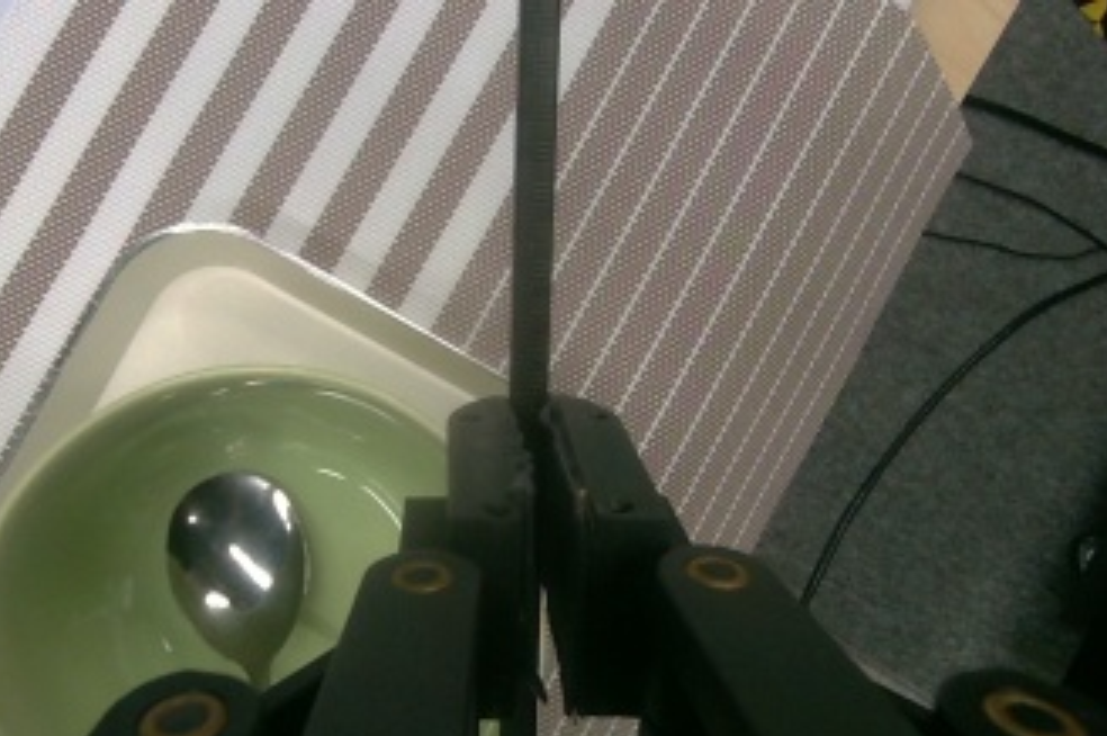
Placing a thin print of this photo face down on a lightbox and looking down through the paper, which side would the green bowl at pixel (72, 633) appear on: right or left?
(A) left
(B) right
B
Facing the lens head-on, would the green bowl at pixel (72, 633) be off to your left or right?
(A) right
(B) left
A
